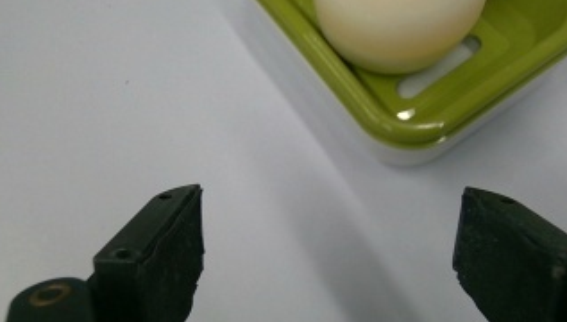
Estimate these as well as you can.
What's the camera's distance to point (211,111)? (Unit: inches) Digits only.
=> 7
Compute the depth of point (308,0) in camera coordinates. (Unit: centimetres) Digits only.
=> 19
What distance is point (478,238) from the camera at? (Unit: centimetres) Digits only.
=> 8
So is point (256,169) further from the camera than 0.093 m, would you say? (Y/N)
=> Y.
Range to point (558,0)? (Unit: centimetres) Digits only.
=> 14
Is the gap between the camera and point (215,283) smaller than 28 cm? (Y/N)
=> Y.
